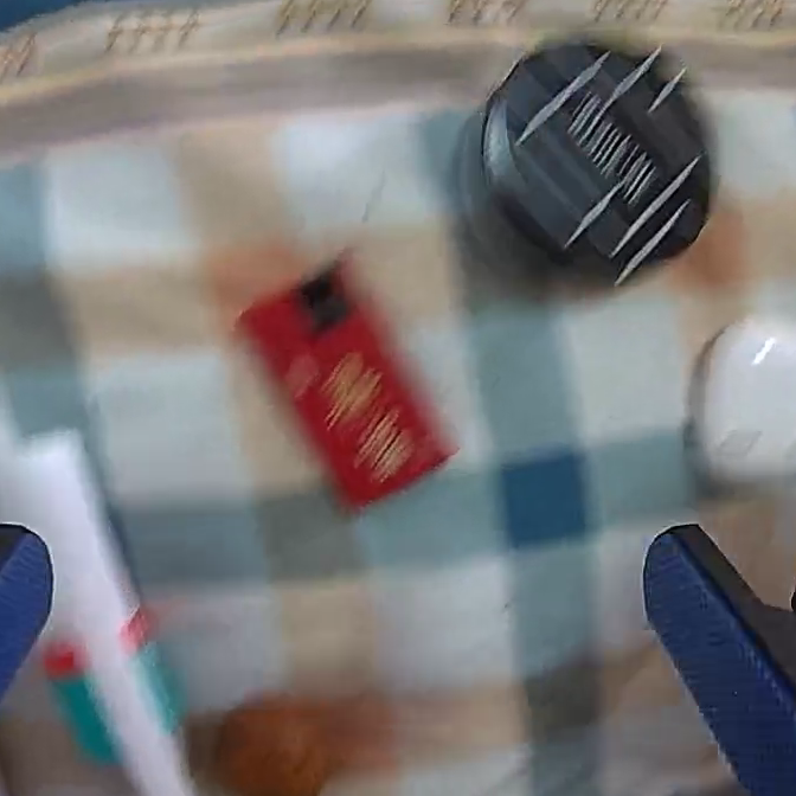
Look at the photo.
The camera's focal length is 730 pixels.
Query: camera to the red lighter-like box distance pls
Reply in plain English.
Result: Maybe 19.8 centimetres.
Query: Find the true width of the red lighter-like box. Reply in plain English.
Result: I'd put it at 3.3 centimetres.
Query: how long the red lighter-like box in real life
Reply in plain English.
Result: I'd say 6.3 centimetres.
